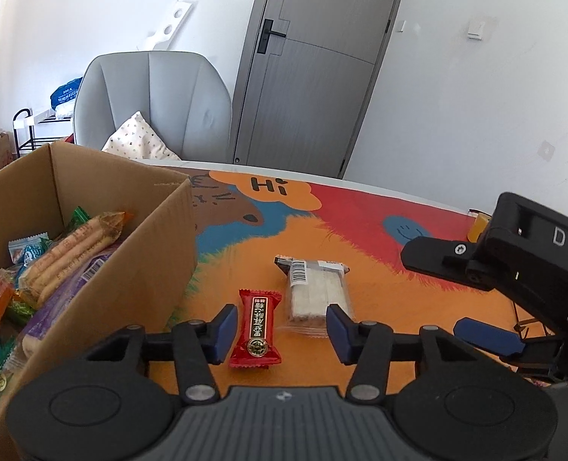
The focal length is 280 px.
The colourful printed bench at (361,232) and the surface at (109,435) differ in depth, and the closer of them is the surface at (109,435).
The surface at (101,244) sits 16 cm from the camera.
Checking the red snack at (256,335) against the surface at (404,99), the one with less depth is the red snack at (256,335).
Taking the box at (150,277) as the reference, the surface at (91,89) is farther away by 38 cm.
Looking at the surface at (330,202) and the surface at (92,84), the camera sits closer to the surface at (330,202).
